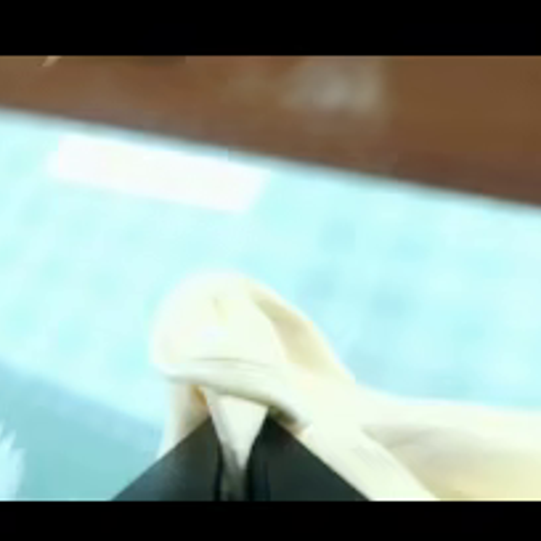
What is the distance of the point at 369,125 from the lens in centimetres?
76.0

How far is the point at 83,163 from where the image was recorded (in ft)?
2.698

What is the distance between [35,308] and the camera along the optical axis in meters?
0.708

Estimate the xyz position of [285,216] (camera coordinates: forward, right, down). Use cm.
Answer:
(71.5, 1.7, -6.3)

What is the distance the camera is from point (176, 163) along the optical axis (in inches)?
31.21

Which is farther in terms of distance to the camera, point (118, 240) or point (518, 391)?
point (118, 240)

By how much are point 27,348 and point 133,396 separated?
15.3cm

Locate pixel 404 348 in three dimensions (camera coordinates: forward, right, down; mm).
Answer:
(597, 130, 76)

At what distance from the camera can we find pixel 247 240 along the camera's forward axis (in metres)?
0.708

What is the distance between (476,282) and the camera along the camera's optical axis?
62.4 centimetres

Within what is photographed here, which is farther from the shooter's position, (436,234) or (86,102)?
(86,102)

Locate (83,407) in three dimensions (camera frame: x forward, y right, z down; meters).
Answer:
(0.626, -0.198, 0.145)

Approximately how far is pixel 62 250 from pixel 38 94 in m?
0.305

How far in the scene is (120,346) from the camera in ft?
2.165

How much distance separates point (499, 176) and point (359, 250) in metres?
0.173

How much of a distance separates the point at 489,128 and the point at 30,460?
622 millimetres

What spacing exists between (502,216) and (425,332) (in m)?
0.159

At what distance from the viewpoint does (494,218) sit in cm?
66.1

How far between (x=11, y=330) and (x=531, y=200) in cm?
59.6

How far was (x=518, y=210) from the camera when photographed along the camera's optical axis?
2.166ft
